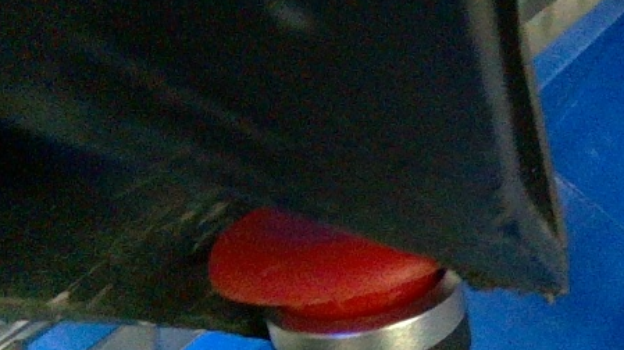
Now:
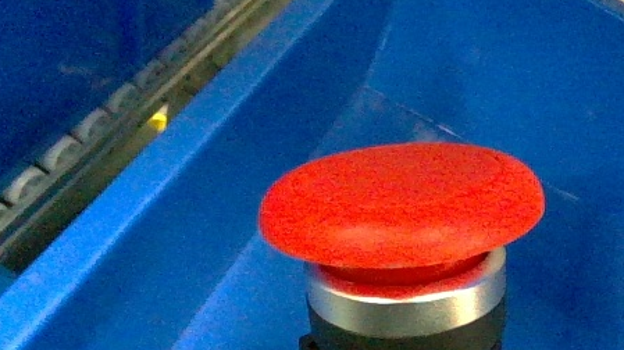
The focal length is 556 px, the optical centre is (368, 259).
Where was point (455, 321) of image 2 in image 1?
moved
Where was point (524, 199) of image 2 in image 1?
moved
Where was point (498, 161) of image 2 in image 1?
moved
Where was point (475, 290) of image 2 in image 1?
moved
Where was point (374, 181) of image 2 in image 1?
moved
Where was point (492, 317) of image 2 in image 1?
on the gripper
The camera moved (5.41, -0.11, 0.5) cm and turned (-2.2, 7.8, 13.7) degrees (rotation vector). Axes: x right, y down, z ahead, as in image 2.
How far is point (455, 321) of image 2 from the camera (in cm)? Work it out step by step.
In image 1: it moved, so can't triangulate
Depth by eye ≈ 7.7 cm
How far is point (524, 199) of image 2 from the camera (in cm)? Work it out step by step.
In image 1: it moved, so can't triangulate
Depth by eye ≈ 7.8 cm
